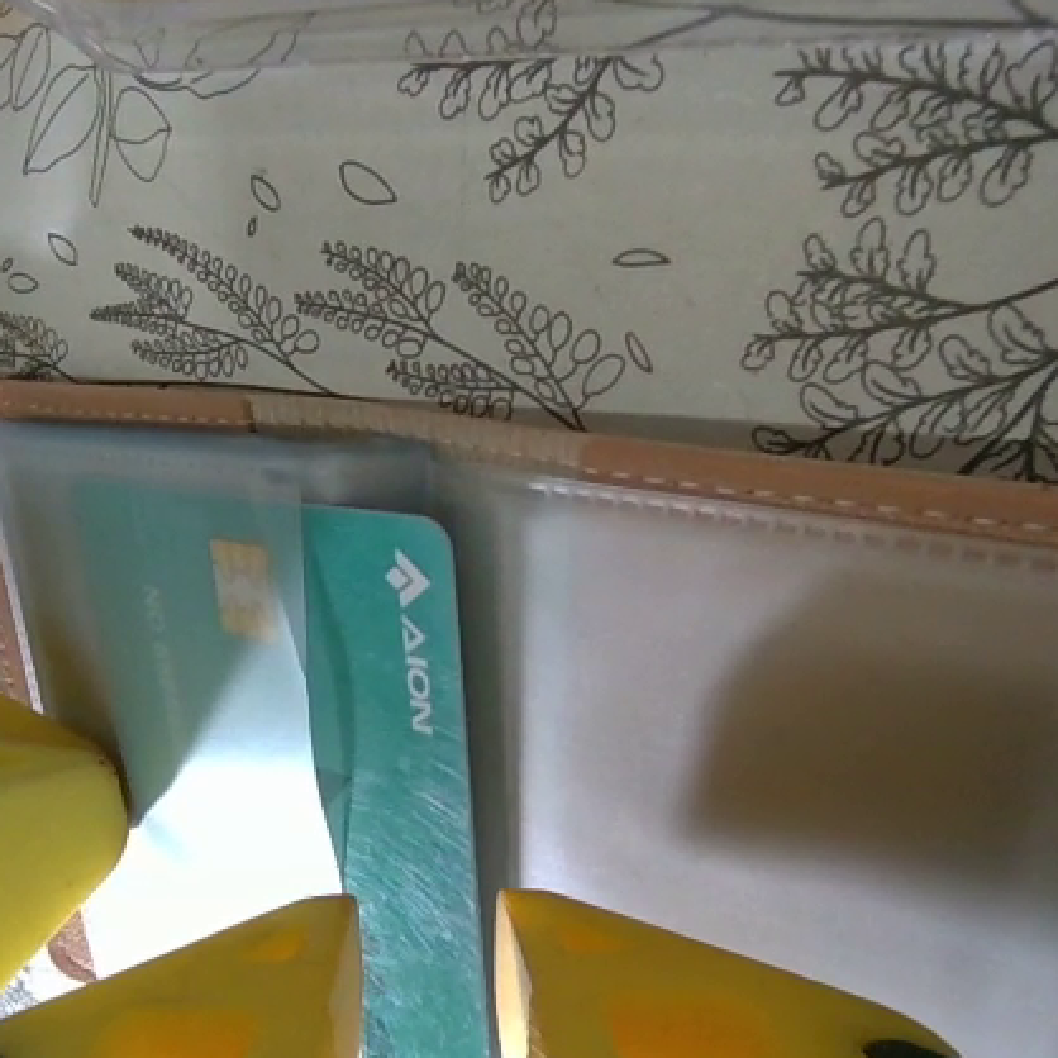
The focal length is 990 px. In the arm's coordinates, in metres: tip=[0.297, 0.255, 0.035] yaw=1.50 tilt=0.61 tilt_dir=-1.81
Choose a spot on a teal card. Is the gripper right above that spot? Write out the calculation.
Teal card: at (406, 793)
Where the gripper would land: (511, 855)
Offset right in the picture ≈ -0.010 m
Offset up in the picture ≈ 0.006 m
Picture right, in the arm's axes = (cos(yaw), sin(yaw)) = (cos(1.50), sin(1.50)) = (0.071, 0.997)
Picture up, in the arm's axes = (-sin(yaw), cos(yaw)) = (-0.997, 0.071)
Move = offset right · picture right + offset up · picture up = -0.010 · (0.071, 0.997) + 0.006 · (-0.997, 0.071) = (-0.007, -0.010) m
New position = tip + move = (0.297, 0.255) + (-0.007, -0.010) = (0.290, 0.245) m
Length of the move = √((-0.007)² + (-0.010)²) = 0.012 m
Lined up (within 0.02 m)? 0.012 < 0.02, so yes
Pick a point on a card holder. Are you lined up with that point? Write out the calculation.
Card holder: at (790, 692)
Where the gripper would land: (511, 855)
Offset right in the picture ≈ 0.025 m
Offset up in the picture ≈ 0.025 m
Picture right, in the arm's axes = (cos(yaw), sin(yaw)) = (cos(1.50), sin(1.50)) = (0.071, 0.997)
Picture up, in the arm's axes = (-sin(yaw), cos(yaw)) = (-0.997, 0.071)
Move = offset right · picture right + offset up · picture up = 0.025 · (0.071, 0.997) + 0.025 · (-0.997, 0.071) = (-0.023, 0.027) m
New position = tip + move = (0.297, 0.255) + (-0.023, 0.027) = (0.274, 0.282) m
Length of the move = √((-0.023)² + 0.027²) = 0.035 m
Lined up (within 0.02 m)? 0.035 ≥ 0.02, so no
